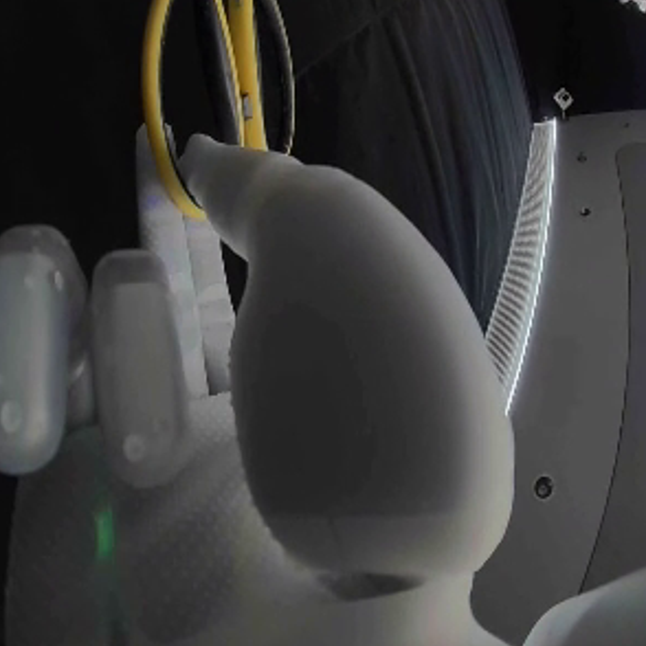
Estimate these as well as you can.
**Question:** In this picture, how far from the camera is point (x=126, y=185) (centimetres)?
**Answer:** Around 33.5 cm

**Question:** How far off is point (x=464, y=91) from point (x=126, y=185) (centimetres)?
**Answer:** Around 124.7 cm

**Question:** How far back from the lens is point (x=18, y=29) (centimetres)?
**Answer:** Around 16.1 cm

**Question:** quick q: point (x=464, y=91) under 200 cm from the cam? Reply YES or NO.
**Answer:** YES

**Question:** Where along the depth axis is point (x=453, y=106), counting from the camera (centimetres)?
**Answer:** Around 93.8 cm

**Question:** Please estimate how far point (x=319, y=34) lies from point (x=381, y=31). Give it in centimetres.
**Answer:** Around 24.3 cm

**Question:** Which of point (x=508, y=181) and point (x=319, y=34) is at the front, depth-wise?
**Answer:** Point (x=319, y=34)

